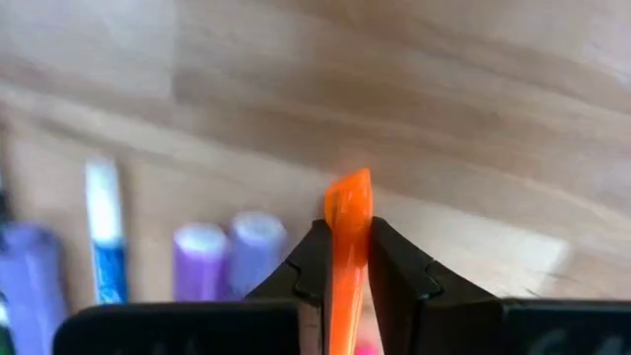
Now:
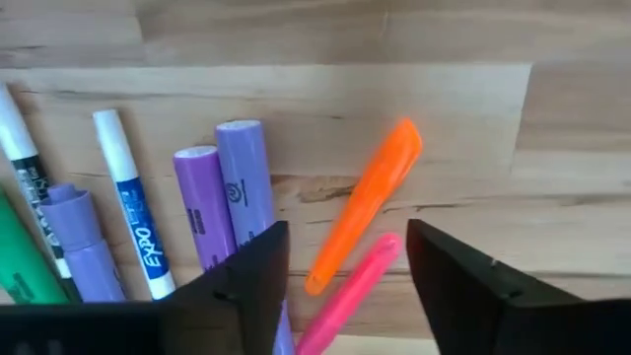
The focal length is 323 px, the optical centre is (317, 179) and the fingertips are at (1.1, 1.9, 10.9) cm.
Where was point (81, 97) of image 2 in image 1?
[77, 137]
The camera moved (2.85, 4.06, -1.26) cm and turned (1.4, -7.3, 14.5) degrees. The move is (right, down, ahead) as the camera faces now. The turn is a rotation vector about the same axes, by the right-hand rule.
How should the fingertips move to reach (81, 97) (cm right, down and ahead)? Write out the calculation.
In image 1: (77, 137)
Lens distortion: small
Without the rotation = (77, 137) rotated by (-1.4, 7.3, -14.5) degrees = (134, 199)
Parallax in y = 199 − 97 = 102 px
Pixels from centre = 199 − 179 = 20 px
Depth = (focal length × move down − pixels from centre × move ahead) / parallax = (323 × 4.06 − 20 × (-1.26)) / 102 = (1311.38 − (-25.2)) / 102 = 1336.58 / 102 = 13.1 cm
Right of the camera = (x − centre x) × depth / focal length = (81 − 317) × 13.1 / 323 = -9.6 cm
Down from the camera = (y − centre y) × depth / focal length = (97 − 179) × 13.1 / 323 = -3.3 cm
From the fingertips = (right, down, depth) − fingertips = (-9.6, -3.3, 13.1) − (1.1, 1.9, 10.9) = (-10.7, -5.2, 2.2) cm
Would closing now pinch that exact spot? no
